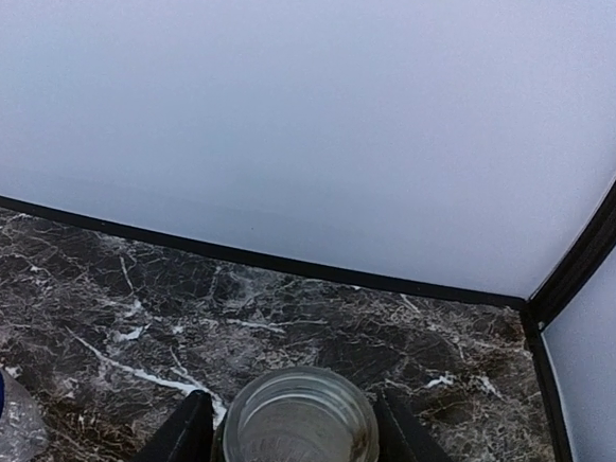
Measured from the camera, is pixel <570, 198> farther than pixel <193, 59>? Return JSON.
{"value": true}
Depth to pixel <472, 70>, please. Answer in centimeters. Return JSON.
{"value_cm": 24.1}
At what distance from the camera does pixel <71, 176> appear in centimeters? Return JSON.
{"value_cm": 33.2}
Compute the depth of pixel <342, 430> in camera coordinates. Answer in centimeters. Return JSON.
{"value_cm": 8.7}
